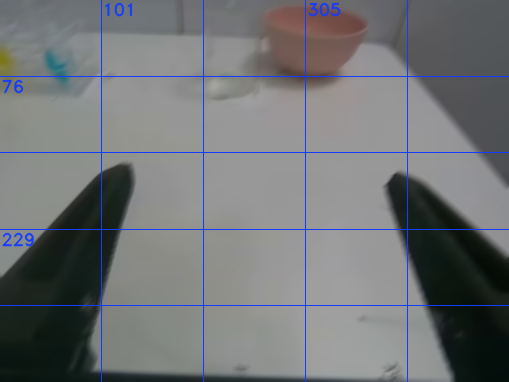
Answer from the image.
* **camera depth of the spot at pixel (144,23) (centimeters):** 62
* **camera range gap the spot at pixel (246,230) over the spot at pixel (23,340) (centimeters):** 23
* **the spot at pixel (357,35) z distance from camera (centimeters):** 46
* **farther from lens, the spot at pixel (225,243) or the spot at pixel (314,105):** spot at pixel (314,105)
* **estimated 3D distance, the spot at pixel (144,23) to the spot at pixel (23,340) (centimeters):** 67
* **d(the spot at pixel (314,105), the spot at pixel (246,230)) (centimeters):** 24
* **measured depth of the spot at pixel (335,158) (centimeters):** 38
